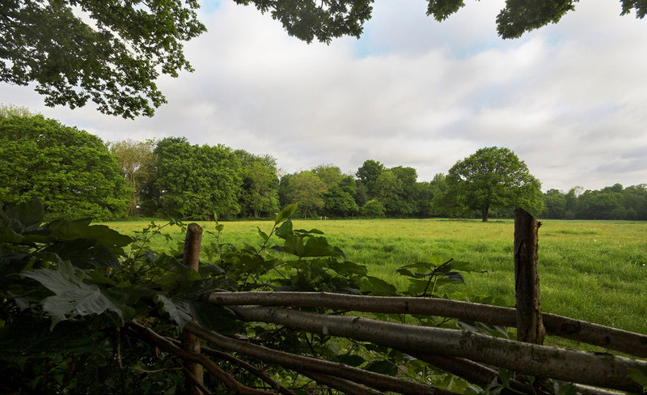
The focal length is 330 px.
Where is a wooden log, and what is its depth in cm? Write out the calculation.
Location: (527, 278)
Edges: (521, 208), (530, 342)
Span in the image = sqrt((530 - 521)**2 + (342 - 208)**2) = 134 px
Physical span ~ 38.0 cm
Depth = focal length * physical span / span in the image = 330 * 38.0 / 134 = 93.6 cm
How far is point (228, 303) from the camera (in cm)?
96.0
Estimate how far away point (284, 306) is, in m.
0.961
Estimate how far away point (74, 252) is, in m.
0.963
